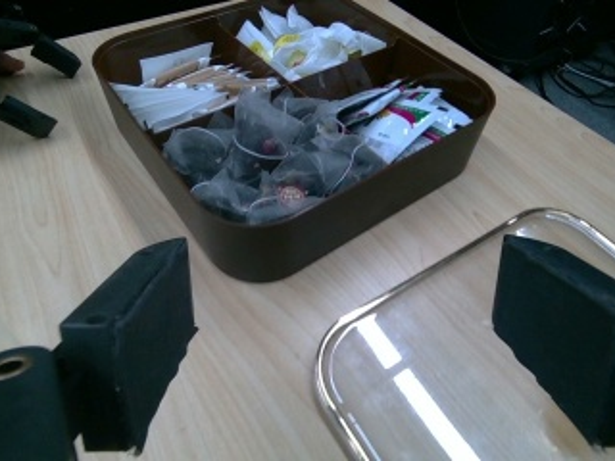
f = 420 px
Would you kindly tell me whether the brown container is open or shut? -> The brown container is open.
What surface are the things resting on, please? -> A light wood-grain table
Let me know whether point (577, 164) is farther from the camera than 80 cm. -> no
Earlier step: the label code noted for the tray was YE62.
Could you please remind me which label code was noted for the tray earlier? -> YE62
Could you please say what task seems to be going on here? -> Handling a tea supplies organizer and its clear lid
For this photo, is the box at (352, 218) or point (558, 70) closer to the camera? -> the box at (352, 218)
